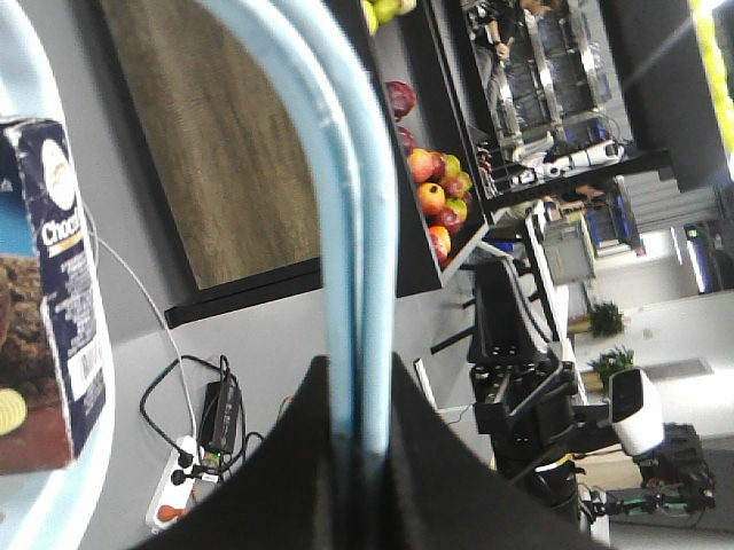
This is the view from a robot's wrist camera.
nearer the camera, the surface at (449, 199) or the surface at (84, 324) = The surface at (84, 324)
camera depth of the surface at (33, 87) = 0.20 m
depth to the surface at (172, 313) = 1.47 m
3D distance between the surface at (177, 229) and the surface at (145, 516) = 0.66 m
